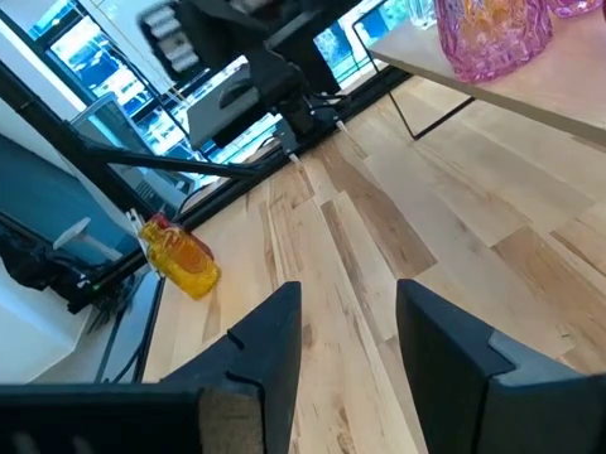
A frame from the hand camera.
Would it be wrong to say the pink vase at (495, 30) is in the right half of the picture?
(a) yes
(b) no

b

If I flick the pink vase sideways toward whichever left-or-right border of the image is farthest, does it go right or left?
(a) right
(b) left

b

